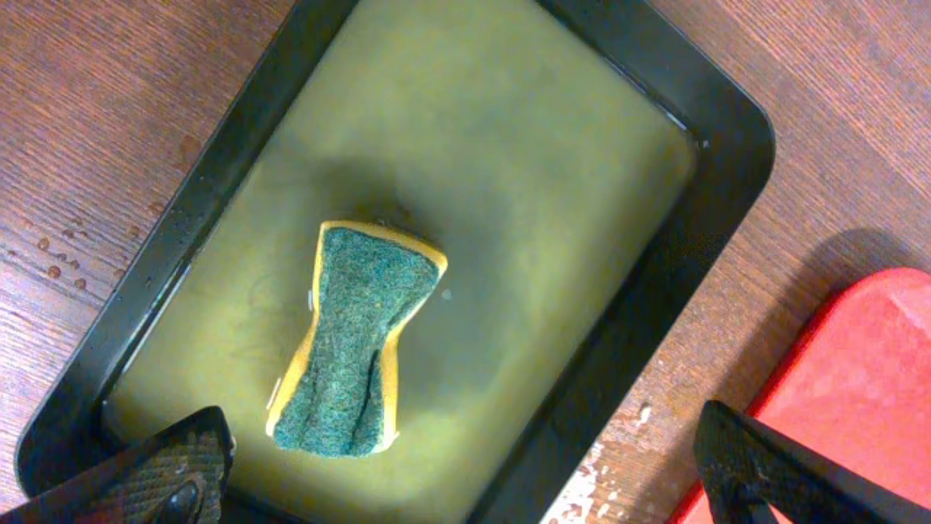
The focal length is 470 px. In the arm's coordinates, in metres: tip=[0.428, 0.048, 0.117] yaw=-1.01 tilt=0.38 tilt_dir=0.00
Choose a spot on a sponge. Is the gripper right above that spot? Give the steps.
Sponge: at (380, 270)
Going straight down, the gripper lands at: (413, 314)
Offset right in the image ≈ -0.013 m
Offset up in the image ≈ 0.019 m
Image right, in the arm's axes = (cos(yaw), sin(yaw)) = (cos(-1.01), sin(-1.01)) = (0.532, -0.847)
Image up, in the arm's axes = (-sin(yaw), cos(yaw)) = (0.847, 0.532)
Move = offset right · image right + offset up · image up = -0.013 · (0.532, -0.847) + 0.019 · (0.847, 0.532) = (0.009, 0.021) m
Target = tip + move = (0.428, 0.048) + (0.009, 0.021) = (0.437, 0.069) m
Distance to move = √(0.009² + 0.021²) = 0.023 m
Lined up (within 0.02 m)? 0.023 ≥ 0.02, so no
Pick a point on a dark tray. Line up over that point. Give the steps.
Dark tray: at (621, 28)
Going straight down, the gripper lands at: (413, 314)
Offset right in the image ≈ 0.090 m
Offset up in the image ≈ 0.118 m
Image right, in the arm's axes = (cos(yaw), sin(yaw)) = (cos(-1.01), sin(-1.01)) = (0.532, -0.847)
Image up, in the arm's axes = (-sin(yaw), cos(yaw)) = (0.847, 0.532)
Move = offset right · image right + offset up · image up = 0.090 · (0.532, -0.847) + 0.118 · (0.847, 0.532) = (0.148, -0.013) m
Target = tip + move = (0.428, 0.048) + (0.148, -0.013) = (0.576, 0.035) m
Distance to move = √(0.148² + (-0.013)²) = 0.149 m
Lined up before the move (within 0.02 m)? 0.149 ≥ 0.02, so no
